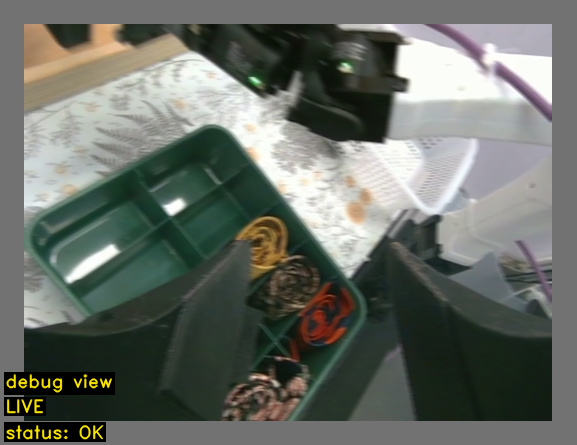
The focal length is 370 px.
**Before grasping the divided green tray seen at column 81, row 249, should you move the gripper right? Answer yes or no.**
no

